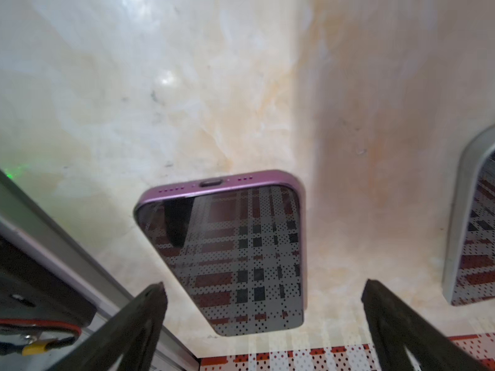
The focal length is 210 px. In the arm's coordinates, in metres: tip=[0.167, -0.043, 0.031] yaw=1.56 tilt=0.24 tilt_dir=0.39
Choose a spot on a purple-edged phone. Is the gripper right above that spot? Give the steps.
Purple-edged phone: at (223, 227)
Where the gripper would land: (258, 251)
Error right in the picture ≈ -0.017 m
Error up in the picture ≈ 0.020 m
Picture right, in the arm's axes = (cos(yaw), sin(yaw)) = (cos(1.56), sin(1.56)) = (0.011, 1.000)
Picture up, in the arm's axes = (-sin(yaw), cos(yaw)) = (-1.000, 0.011)
Move = error right × picture right + error up × picture up = -0.017 × (0.011, 1.000) + 0.020 × (-1.000, 0.011) = (-0.020, -0.017) m
Goal = tip + move = (0.167, -0.043) + (-0.020, -0.017) = (0.147, -0.060) m
Length of the move = √((-0.020)² + (-0.017)²) = 0.026 m
Lined up (within 0.02 m)? 0.026 ≥ 0.02, so no
